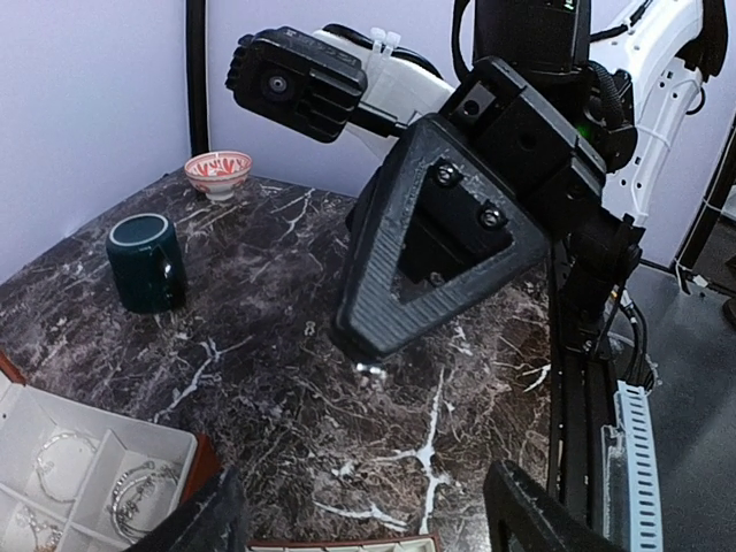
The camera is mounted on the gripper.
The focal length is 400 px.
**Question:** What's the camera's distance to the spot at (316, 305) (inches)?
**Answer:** 17 inches.

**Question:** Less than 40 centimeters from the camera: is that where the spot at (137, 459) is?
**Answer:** Yes.

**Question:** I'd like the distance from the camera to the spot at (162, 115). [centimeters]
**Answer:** 67 centimeters.

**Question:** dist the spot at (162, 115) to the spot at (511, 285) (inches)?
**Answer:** 28 inches.

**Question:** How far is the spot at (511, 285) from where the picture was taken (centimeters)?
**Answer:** 51 centimeters.

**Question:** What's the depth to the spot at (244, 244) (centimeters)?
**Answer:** 53 centimeters.

